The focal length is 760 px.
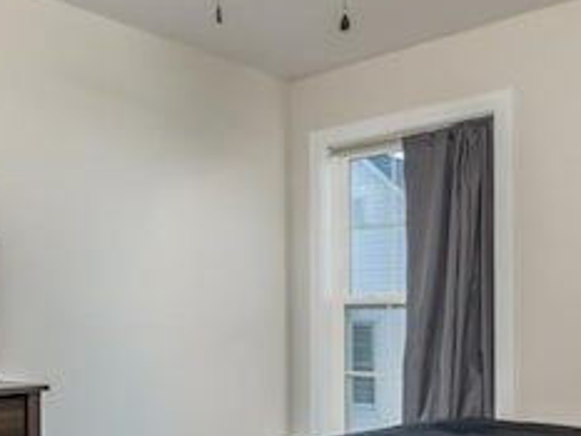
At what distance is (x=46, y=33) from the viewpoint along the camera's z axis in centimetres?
294

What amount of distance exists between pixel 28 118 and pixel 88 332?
0.85 meters

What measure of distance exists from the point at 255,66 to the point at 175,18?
0.69 m

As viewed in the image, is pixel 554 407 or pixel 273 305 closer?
pixel 554 407

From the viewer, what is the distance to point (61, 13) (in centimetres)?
301

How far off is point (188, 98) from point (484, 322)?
1634 millimetres

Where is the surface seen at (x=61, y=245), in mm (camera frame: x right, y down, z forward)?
(-886, 110, 2878)

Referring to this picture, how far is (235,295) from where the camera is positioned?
3.59 metres

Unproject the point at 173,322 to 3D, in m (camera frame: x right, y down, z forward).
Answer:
(-0.52, 0.46, 3.28)

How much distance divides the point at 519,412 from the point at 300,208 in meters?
1.47

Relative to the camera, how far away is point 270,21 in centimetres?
325

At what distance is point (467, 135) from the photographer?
11.0 feet

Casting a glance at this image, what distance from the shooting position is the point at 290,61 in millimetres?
3757

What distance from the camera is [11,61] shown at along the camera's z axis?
2819 millimetres

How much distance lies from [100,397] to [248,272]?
1.02 meters

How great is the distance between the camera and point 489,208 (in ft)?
10.8

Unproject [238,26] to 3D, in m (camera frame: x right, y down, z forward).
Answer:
(-0.23, -0.80, 3.30)

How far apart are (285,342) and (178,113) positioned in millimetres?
1276

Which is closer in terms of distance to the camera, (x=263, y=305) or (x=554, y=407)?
(x=554, y=407)

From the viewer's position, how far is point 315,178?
3890mm
